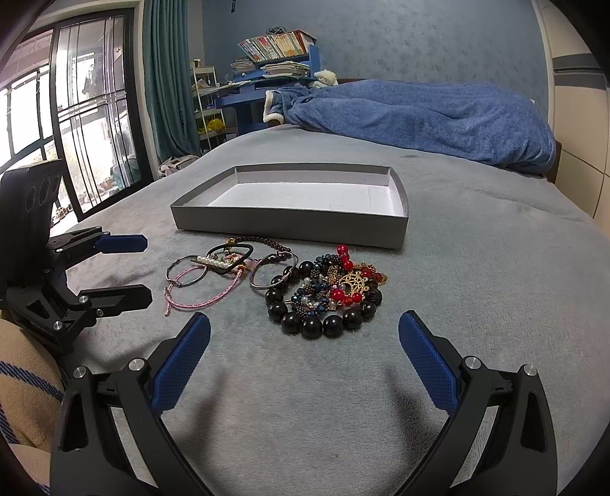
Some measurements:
Prompt: I'm trying to tell which is farther from the camera, the surface at (452, 226) or the surface at (332, 97). Reply in plain English.
Response: Looking at the surface at (452, 226) and the surface at (332, 97), the one further back is the surface at (332, 97).

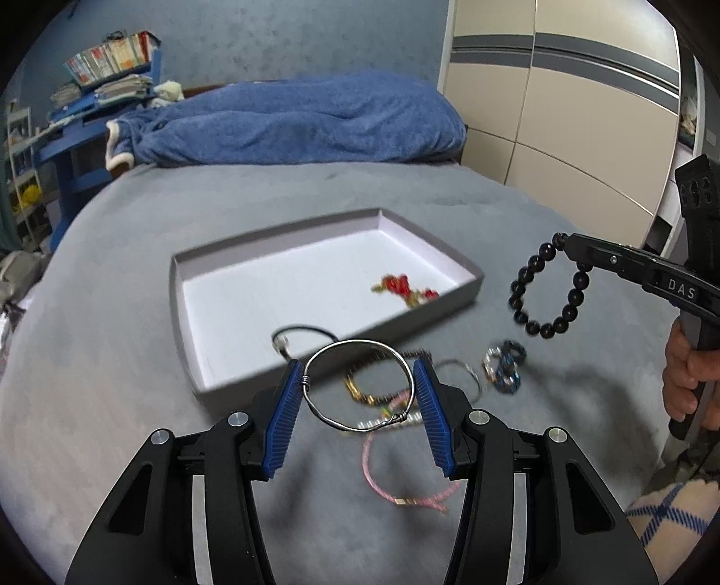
Prompt: I'm trying to tell which is farther from the camera, the blue blanket seen at (293, 122) or the shallow grey tray seen at (180, 315). Reply in plain English.
Response: Looking at the blue blanket seen at (293, 122) and the shallow grey tray seen at (180, 315), the one further back is the blue blanket.

